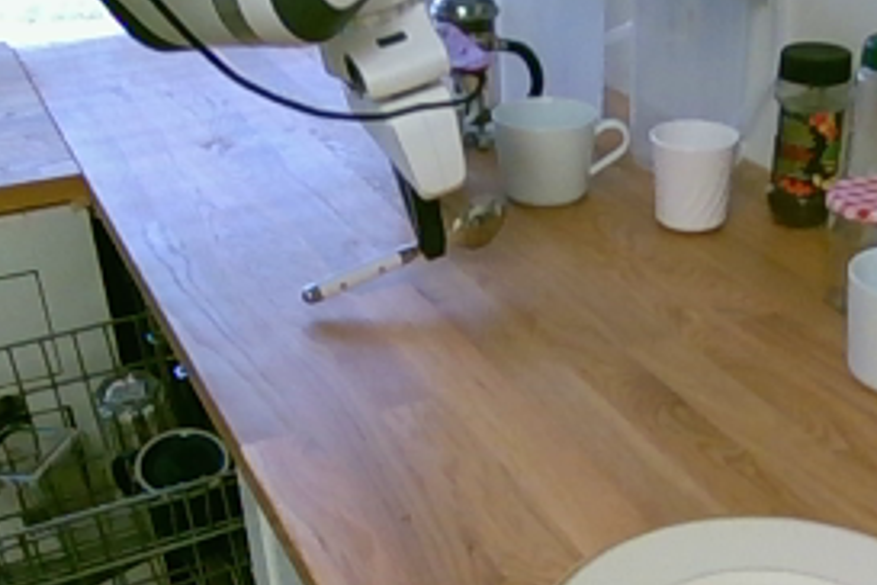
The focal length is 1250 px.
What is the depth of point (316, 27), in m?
0.804
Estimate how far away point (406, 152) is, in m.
0.888
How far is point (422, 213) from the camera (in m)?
1.010
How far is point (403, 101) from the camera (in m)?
0.880
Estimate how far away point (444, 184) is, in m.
0.910
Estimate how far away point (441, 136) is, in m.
0.892
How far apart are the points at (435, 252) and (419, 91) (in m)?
0.180
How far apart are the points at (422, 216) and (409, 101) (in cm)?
14.3
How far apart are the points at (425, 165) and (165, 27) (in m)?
0.193
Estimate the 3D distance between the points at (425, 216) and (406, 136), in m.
0.134
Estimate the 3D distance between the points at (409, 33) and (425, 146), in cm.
7.9
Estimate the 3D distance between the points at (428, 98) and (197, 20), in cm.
16.1
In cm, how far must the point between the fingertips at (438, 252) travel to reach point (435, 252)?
1.1
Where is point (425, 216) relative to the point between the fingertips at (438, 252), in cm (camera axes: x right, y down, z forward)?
-0.6, -2.2, -3.9
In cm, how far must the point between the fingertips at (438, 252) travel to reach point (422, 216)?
4.7
